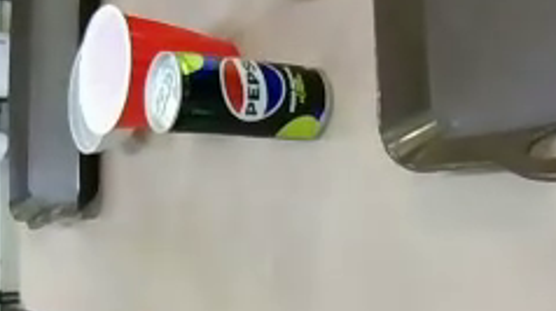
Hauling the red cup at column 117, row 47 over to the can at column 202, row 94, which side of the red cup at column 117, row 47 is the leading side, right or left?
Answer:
right
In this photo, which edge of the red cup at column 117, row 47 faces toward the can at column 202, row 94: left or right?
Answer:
right
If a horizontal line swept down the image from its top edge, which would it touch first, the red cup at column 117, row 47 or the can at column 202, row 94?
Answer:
the red cup
